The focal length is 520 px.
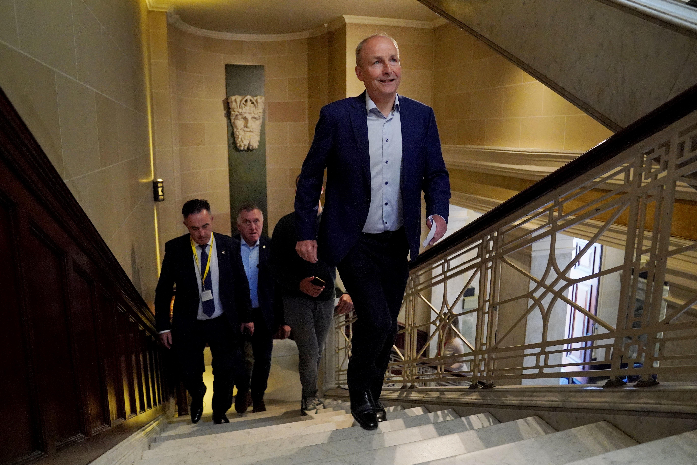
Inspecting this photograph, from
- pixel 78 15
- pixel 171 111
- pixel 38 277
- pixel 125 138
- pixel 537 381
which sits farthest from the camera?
pixel 171 111

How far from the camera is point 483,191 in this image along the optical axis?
21.9 feet

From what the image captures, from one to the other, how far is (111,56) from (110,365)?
1.93 metres

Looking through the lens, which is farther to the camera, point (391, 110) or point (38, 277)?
point (391, 110)

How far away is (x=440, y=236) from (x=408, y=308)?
1.55 meters

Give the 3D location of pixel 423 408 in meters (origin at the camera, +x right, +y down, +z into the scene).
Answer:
(0.40, 0.94, 2.77)

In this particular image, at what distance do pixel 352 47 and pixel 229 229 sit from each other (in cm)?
348

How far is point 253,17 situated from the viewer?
7180mm

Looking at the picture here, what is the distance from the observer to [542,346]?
6.98 ft

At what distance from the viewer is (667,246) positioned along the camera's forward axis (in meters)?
1.66

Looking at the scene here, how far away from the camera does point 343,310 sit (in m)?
3.30

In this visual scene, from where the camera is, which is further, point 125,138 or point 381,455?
point 125,138

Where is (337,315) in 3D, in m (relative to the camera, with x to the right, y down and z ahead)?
(-0.08, 0.57, 3.55)

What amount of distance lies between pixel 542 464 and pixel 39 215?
1.66 meters

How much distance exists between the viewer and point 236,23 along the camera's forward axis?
24.8 feet

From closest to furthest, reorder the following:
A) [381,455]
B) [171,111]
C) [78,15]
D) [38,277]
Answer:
[38,277]
[381,455]
[78,15]
[171,111]

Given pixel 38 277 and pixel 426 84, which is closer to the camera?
pixel 38 277

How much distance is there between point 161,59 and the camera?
21.8 feet

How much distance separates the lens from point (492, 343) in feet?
8.36

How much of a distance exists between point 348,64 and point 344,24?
552 mm

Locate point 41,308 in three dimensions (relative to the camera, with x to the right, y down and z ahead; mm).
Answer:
(-887, 218, 1494)

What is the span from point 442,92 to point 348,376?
6107 millimetres

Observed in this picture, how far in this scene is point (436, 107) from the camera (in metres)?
7.68
